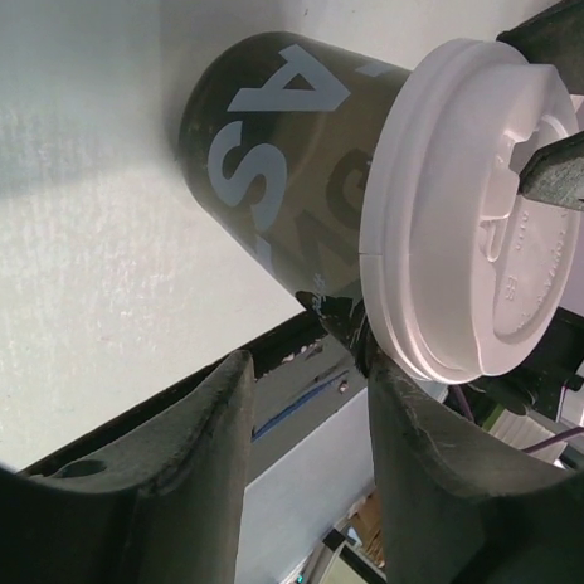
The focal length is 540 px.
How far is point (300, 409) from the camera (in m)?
0.40
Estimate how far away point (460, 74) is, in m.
0.11
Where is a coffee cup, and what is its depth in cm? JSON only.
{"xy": [282, 159], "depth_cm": 13.7}
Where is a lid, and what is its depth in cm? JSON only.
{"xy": [460, 234], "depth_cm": 10.9}
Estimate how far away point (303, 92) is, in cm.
14.1
